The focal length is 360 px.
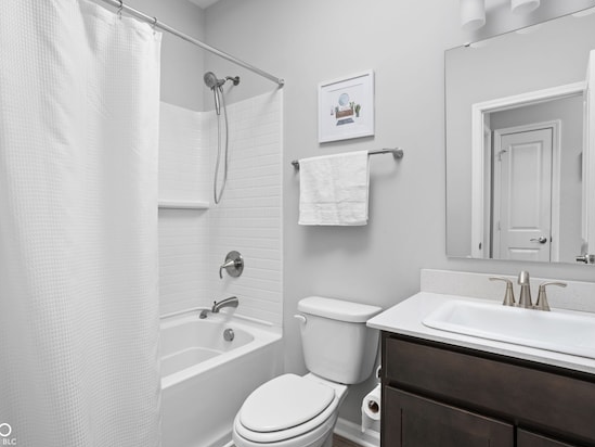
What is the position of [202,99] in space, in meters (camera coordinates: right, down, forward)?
(-0.69, -0.90, 2.62)

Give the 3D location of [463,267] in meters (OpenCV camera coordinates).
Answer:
(0.73, 0.19, 1.54)

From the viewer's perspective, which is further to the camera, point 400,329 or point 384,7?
point 384,7

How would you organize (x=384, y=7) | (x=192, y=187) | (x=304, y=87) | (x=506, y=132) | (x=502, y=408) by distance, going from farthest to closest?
(x=192, y=187) → (x=304, y=87) → (x=384, y=7) → (x=506, y=132) → (x=502, y=408)

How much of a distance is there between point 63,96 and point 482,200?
5.21ft

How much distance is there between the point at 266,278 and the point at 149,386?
3.31 ft

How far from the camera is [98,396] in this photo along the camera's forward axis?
1.22 metres

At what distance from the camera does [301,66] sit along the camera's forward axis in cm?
206

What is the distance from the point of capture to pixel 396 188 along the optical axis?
5.63 feet

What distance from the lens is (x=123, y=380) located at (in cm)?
128

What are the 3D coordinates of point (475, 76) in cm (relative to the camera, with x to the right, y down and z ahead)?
(76, -63, 149)

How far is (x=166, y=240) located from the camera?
7.71ft

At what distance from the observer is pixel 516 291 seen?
139 centimetres

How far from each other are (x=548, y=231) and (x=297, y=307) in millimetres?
1264

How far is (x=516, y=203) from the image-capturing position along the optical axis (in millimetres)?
1431

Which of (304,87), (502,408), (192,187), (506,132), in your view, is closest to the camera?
(502,408)

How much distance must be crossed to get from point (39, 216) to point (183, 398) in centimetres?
101

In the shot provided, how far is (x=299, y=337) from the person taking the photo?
2.08 m

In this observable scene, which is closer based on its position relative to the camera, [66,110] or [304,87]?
[66,110]

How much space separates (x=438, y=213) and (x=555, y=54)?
2.43 ft

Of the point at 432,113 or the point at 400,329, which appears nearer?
the point at 400,329

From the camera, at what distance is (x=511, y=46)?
141 centimetres

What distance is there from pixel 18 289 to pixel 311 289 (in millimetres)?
1325
